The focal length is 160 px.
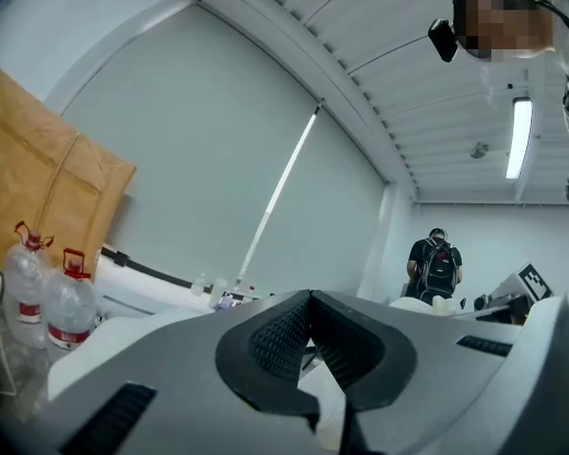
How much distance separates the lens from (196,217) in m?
1.15

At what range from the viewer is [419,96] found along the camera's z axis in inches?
47.08

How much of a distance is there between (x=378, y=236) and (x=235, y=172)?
2321 mm

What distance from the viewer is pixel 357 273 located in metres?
2.26

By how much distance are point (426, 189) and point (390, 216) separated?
143.1 centimetres

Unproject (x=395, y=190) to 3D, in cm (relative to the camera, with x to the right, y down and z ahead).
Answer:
(194.1, -62.6, 244.9)

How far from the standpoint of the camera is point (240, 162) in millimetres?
1267

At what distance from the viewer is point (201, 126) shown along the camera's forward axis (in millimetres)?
1070

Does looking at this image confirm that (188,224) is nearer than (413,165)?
Yes

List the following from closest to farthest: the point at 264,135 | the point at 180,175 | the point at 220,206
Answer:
the point at 180,175 < the point at 220,206 < the point at 264,135

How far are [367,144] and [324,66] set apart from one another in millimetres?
1246

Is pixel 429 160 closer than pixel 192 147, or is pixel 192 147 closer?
pixel 192 147

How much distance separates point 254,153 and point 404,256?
10.900ft

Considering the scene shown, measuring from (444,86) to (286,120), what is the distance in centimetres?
185.3

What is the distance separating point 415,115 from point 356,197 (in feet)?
4.66

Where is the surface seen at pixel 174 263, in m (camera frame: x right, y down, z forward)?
(-0.781, 0.260, 1.089)

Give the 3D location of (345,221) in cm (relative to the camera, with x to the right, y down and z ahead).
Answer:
(77.4, -7.0, 201.4)

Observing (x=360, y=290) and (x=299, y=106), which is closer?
(x=299, y=106)

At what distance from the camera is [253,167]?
4.357 ft

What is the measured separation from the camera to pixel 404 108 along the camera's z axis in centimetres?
146.3

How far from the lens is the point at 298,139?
1.53 meters

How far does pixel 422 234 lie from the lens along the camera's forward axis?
2721 mm

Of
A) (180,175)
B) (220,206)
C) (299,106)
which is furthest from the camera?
(299,106)
